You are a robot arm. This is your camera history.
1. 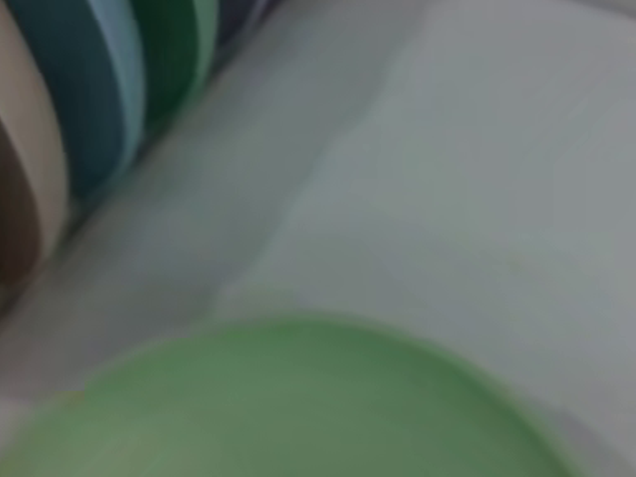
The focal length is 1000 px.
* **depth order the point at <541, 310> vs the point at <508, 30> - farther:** the point at <508, 30>
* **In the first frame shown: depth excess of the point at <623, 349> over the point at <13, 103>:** 0.066 m
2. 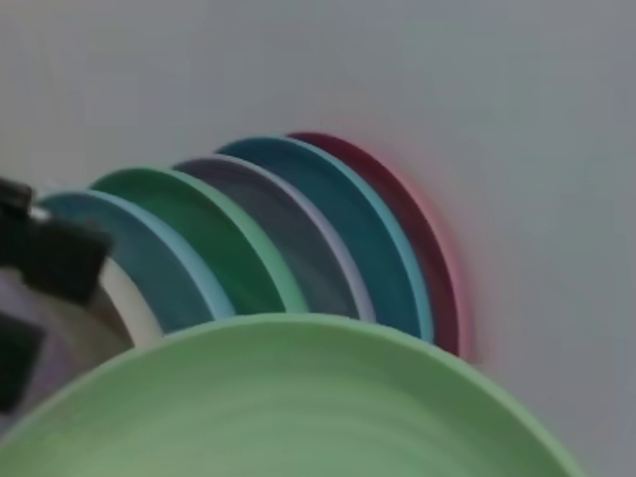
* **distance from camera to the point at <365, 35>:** 0.519 m
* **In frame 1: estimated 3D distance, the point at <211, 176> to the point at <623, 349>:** 0.167 m
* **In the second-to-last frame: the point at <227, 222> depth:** 0.375 m
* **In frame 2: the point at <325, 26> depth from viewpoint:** 0.535 m
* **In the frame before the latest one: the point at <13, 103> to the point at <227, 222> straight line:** 0.131 m
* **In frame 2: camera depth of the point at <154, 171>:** 0.478 m
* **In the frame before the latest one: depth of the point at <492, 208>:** 0.359 m
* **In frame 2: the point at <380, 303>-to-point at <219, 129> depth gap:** 0.124 m
